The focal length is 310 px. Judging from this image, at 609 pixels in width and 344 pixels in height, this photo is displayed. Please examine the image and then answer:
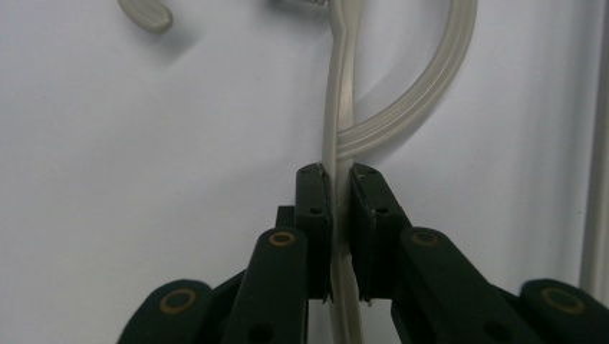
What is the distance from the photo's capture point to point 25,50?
0.120 metres

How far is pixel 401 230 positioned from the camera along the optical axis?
0.236 feet

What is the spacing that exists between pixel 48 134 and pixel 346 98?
11.1 centimetres

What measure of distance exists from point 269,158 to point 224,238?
0.033 metres

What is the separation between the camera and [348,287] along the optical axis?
88 millimetres

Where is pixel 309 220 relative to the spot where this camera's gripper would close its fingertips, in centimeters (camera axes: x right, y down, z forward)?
(-0.9, 0.5, -4.0)

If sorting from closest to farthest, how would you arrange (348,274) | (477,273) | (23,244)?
(477,273), (348,274), (23,244)

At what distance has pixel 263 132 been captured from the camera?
0.382 ft

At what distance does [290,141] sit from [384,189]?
0.046m

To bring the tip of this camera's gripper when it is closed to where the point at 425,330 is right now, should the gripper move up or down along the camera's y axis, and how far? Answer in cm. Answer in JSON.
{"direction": "down", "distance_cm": 2.6}

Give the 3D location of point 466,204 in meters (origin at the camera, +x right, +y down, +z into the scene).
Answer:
(0.059, 0.012, 0.113)

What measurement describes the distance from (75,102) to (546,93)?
181 mm

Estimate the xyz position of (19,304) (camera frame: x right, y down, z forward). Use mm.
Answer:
(-97, 46, 105)

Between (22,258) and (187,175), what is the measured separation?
0.063 m

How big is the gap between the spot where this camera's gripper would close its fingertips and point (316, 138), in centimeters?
2.0

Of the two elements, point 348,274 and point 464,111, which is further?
point 464,111

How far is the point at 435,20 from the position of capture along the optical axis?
0.124 m

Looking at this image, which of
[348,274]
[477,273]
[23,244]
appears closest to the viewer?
[477,273]

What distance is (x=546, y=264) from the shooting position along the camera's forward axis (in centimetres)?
11.0

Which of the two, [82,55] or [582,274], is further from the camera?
[82,55]

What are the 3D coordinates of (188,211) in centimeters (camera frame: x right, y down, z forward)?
(-4.1, 1.4, 11.2)

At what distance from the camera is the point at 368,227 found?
7.3cm

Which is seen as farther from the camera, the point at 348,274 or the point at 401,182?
the point at 401,182

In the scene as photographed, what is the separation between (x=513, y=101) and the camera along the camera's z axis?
119 millimetres

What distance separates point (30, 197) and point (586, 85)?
0.701 feet

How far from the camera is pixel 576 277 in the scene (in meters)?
0.101

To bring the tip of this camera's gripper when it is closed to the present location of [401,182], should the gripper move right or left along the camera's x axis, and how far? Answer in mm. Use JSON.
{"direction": "right", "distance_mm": 25}
